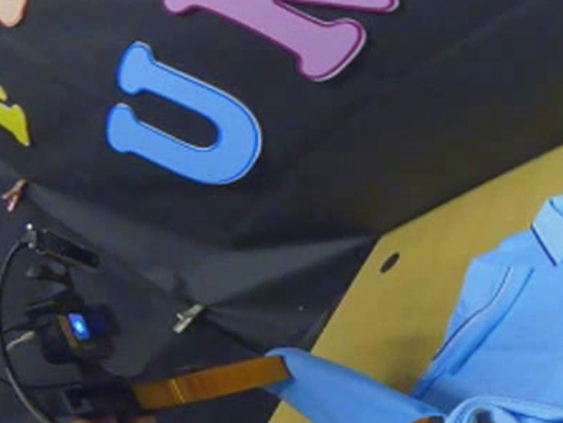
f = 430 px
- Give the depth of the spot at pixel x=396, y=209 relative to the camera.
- Approx. 73.8 cm
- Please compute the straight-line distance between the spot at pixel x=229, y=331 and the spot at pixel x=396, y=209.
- Approx. 49.1 cm
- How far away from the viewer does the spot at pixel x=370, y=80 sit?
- Approx. 53.5 cm
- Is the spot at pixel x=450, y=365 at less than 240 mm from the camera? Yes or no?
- No
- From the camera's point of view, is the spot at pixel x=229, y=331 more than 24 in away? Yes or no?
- Yes
